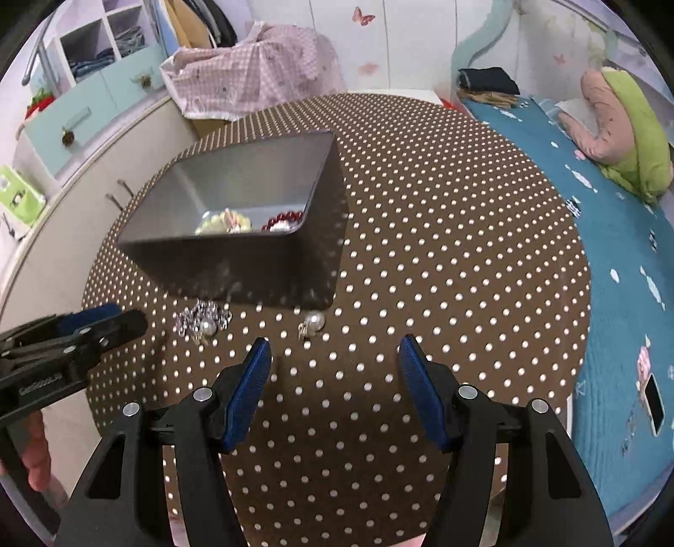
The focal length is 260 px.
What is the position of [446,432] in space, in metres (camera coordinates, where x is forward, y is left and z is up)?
(0.060, -0.033, -0.044)

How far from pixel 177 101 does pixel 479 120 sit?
4.292ft

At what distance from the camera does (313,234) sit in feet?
0.376

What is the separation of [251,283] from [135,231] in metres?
0.108

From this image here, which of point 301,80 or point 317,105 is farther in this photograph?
point 301,80

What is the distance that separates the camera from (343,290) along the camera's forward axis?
0.535 feet

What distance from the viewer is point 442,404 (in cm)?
7.0

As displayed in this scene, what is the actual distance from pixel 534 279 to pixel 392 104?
1.075 feet

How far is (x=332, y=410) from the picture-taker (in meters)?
0.124

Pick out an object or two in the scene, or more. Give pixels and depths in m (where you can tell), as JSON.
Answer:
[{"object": "small pearl earring", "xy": [312, 324], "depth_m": 0.144}, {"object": "round brown dotted table", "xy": [442, 236], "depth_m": 0.173}, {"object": "silver metal box", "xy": [236, 274], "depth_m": 0.132}, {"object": "blue sheet", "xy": [624, 261]}, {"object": "pink-green pillow", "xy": [624, 135]}, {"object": "red bead bracelet", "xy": [287, 217]}]

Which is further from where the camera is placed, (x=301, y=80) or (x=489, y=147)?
(x=301, y=80)

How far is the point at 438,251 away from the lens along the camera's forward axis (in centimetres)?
16.7

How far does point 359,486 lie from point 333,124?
37.0 centimetres

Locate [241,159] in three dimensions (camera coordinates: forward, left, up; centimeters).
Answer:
(17.4, 6.9, 9.1)

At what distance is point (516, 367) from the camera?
11.5 centimetres

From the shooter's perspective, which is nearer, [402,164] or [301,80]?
[402,164]

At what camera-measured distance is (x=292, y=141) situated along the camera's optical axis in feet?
0.516

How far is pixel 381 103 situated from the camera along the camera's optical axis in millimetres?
331
